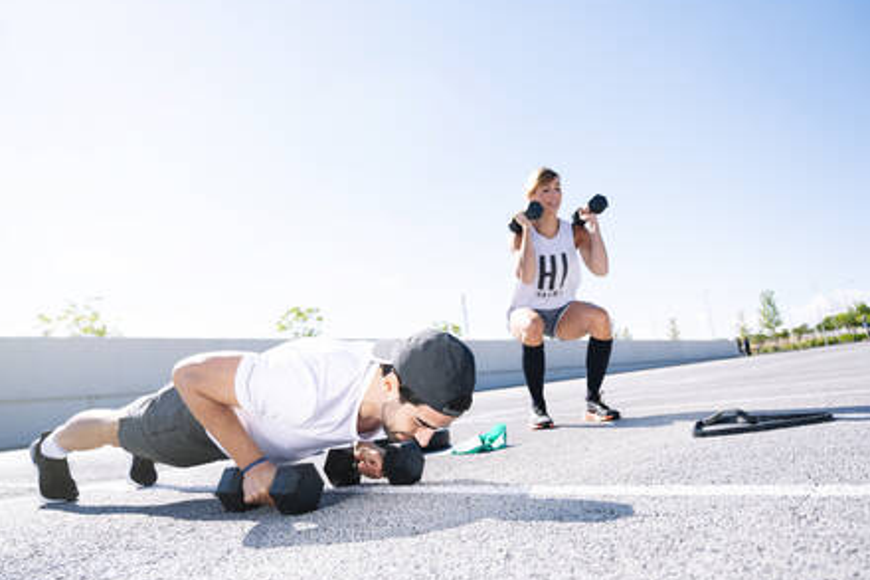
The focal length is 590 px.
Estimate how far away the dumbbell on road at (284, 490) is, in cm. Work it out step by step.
Endpoints: (216, 489), (324, 489)
Physical size ≈ 34.5 cm
Size in the image = 324 − 216 = 108 px
Depth = focal length × physical size / size in the image = 590 × 34.5 / 108 = 188.5 cm
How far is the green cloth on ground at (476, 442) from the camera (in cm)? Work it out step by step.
Endpoints: (451, 450), (507, 435)
Physical size ≈ 30.7 cm
Size in the image = √((507 − 451)² + (450 − 435)²) = 58 px
Depth = focal length × physical size / size in the image = 590 × 30.7 / 58 = 312.3 cm
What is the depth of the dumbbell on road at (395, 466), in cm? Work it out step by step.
Endpoints: (323, 465), (424, 461)
Physical size ≈ 37.2 cm
Size in the image = √((424 − 323)² + (465 − 461)²) = 101 px
Depth = focal length × physical size / size in the image = 590 × 37.2 / 101 = 217.3 cm
